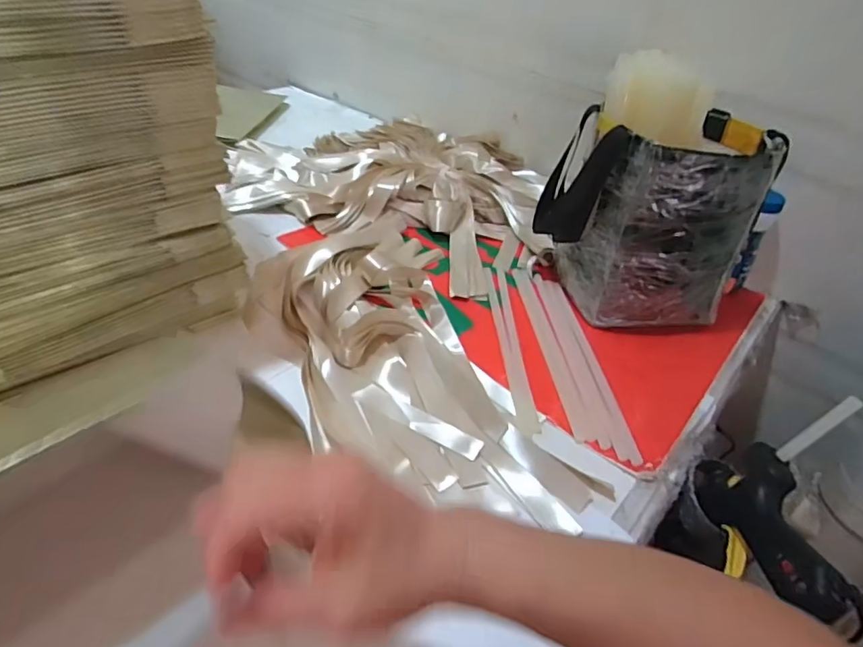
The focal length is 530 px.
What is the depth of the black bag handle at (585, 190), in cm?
66.9
